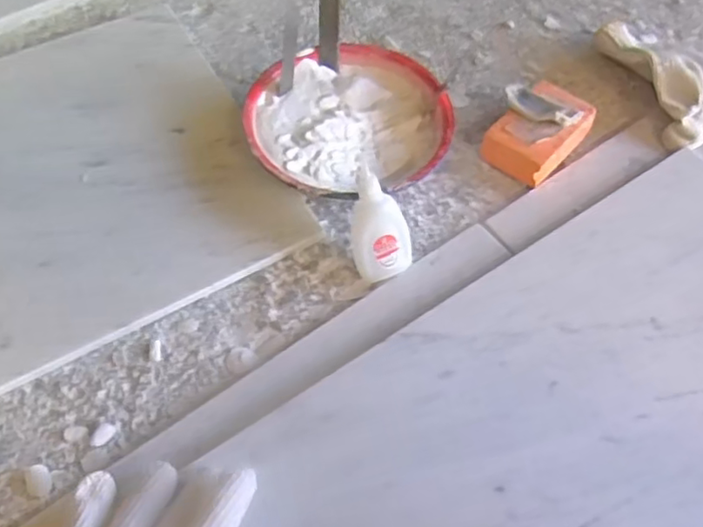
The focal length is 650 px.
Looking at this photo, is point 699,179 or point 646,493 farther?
point 699,179

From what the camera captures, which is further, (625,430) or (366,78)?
(366,78)

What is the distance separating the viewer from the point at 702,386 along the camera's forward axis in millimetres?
447

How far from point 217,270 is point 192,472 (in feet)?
0.509

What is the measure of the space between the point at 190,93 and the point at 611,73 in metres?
0.397

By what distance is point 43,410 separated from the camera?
17.18 inches

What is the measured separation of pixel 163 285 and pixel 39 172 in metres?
0.144

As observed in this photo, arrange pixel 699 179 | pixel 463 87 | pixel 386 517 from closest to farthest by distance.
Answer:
pixel 386 517, pixel 699 179, pixel 463 87

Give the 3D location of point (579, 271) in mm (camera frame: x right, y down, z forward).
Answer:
(172, 6, 489)

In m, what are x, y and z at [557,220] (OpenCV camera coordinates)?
(0.164, -0.034, 0.519)

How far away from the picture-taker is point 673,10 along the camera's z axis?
678mm

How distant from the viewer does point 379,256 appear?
478 millimetres

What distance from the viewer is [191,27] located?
0.635 m

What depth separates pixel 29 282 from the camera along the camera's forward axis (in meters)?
0.469

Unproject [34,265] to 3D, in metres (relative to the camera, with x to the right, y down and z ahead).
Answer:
(-0.230, 0.002, 0.476)

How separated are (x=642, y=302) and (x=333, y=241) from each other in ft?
0.773

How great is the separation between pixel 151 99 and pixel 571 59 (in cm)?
39.5

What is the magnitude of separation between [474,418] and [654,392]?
128mm

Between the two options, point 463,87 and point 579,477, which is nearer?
point 579,477

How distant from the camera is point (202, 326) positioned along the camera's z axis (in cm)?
47.3

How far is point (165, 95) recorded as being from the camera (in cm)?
56.2

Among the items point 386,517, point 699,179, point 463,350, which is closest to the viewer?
point 386,517

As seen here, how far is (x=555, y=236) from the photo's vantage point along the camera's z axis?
19.88 inches
